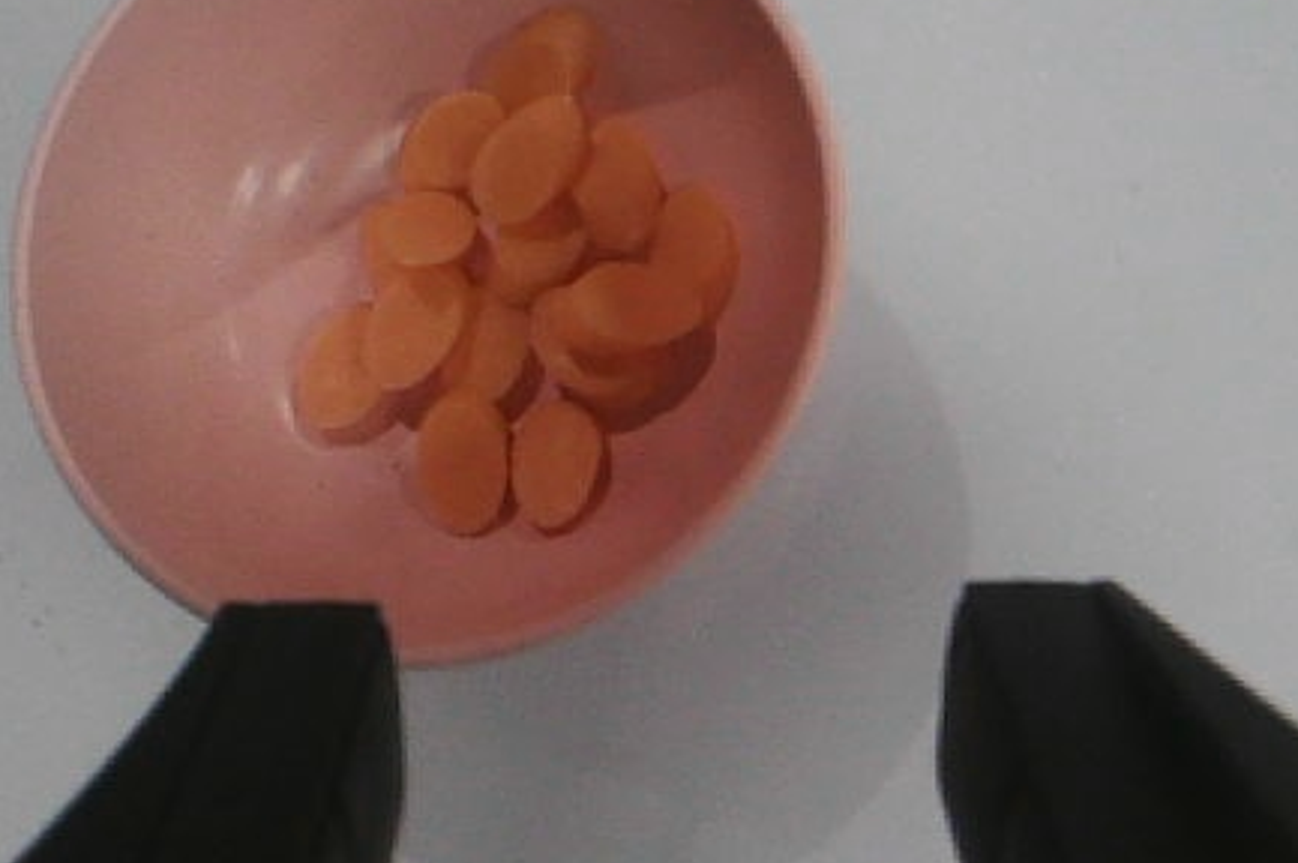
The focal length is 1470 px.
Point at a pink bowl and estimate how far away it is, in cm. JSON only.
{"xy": [229, 112], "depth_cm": 27.6}
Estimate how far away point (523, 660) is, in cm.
27.6
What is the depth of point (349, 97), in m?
0.287
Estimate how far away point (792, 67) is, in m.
0.239
